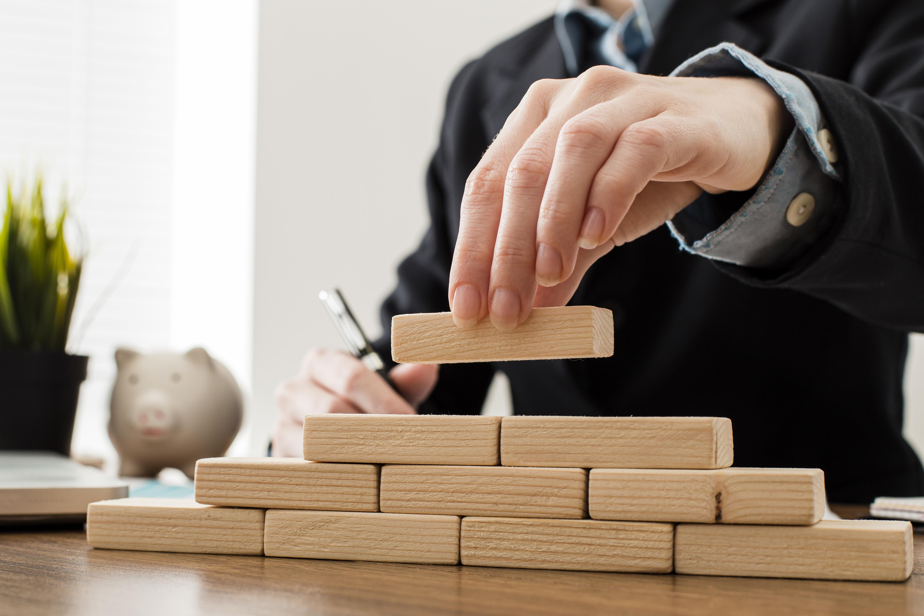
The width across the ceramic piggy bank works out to eight centimetres.
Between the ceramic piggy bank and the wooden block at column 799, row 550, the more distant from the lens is the ceramic piggy bank.
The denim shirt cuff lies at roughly forty-six centimetres from the camera.
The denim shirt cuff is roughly eight centimetres across.
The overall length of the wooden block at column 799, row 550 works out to eight centimetres.
